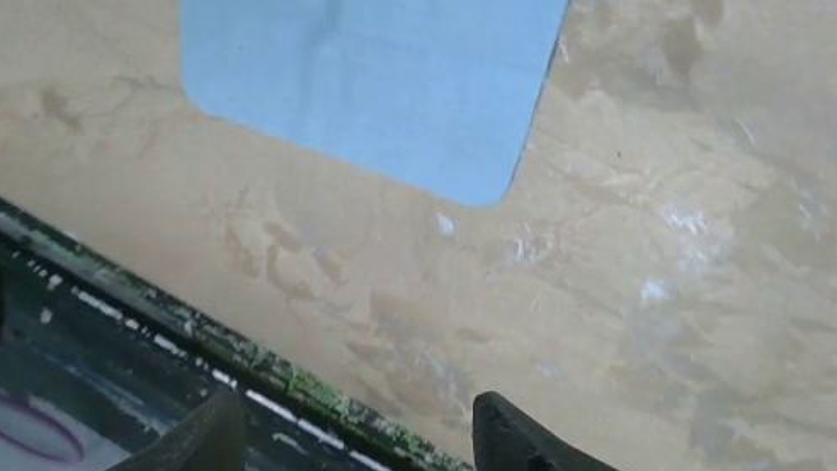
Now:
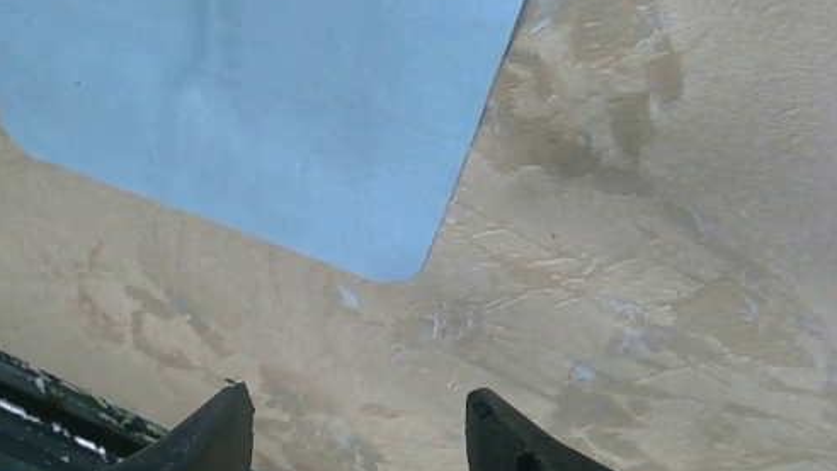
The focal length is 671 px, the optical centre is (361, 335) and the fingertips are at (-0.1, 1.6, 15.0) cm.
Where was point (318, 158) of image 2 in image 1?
[422, 96]
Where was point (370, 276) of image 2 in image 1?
[463, 202]
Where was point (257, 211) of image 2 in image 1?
[372, 147]
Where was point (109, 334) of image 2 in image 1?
[248, 268]
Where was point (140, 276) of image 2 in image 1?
[276, 212]
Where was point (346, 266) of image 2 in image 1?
[443, 193]
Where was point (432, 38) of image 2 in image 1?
out of view
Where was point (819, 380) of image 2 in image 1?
out of view
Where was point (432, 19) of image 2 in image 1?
out of view
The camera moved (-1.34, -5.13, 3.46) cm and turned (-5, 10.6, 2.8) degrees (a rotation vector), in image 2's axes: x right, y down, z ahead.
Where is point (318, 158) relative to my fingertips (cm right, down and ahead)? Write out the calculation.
Same point in image 1: (422, 96)
Lens distortion: small
Corrected for the turn = (422, 96) rotated by (5, -10.6, -2.8) degrees = (284, 27)
Disparity in y = 27 − 158 = -131 px
Pixels from centre = 27 − 335 = -308 px
Depth = (focal length × move down − pixels from centre × move ahead) ÷ disparity = (671 × (-5.13) − (-308) × 3.46) ÷ (-131) = (-3442.23 − (-1065.68)) ÷ (-131) = -2376.55 ÷ (-131) = 18.1 cm
Right of the camera = (x − centre x) × depth ÷ focal length = (318 − 361) × 18.1 ÷ 671 = -1.2 cm
Down from the camera = (y − centre y) × depth ÷ focal length = (158 − 335) × 18.1 ÷ 671 = -4.8 cm
Offset = (right, down, depth) − fingertips = (-1.2, -4.8, 18.1) − (-0.1, 1.6, 15.0) = (-1.1, -6.4, 3.1) cm
Between the fingers? no
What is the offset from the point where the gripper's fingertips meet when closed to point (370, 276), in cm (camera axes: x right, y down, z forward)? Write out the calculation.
Same point in image 1: (463, 202)
Lens distortion: small
Corrected for the turn = (463, 202) rotated by (5, -10.6, -2.8) degrees = (331, 140)
Disparity in y = 140 − 276 = -136 px
Pixels from centre = 140 − 335 = -195 px
Depth = (focal length × move down − pixels from centre × move ahead) ÷ disparity = (671 × (-5.13) − (-195) × 3.46) ÷ (-136) = (-3442.23 − (-674.7)) ÷ (-136) = -2767.53 ÷ (-136) = 20.3 cm
Right of the camera = (x − centre x) × depth ÷ focal length = (370 − 361) × 20.3 ÷ 671 = 0.3 cm
Down from the camera = (y − centre y) × depth ÷ focal length = (276 − 335) × 20.3 ÷ 671 = -1.8 cm
Offset = (right, down, depth) − fingertips = (0.3, -1.8, 20.3) − (-0.1, 1.6, 15.0) = (0.4, -3.4, 5.3) cm
Between the fingers? no
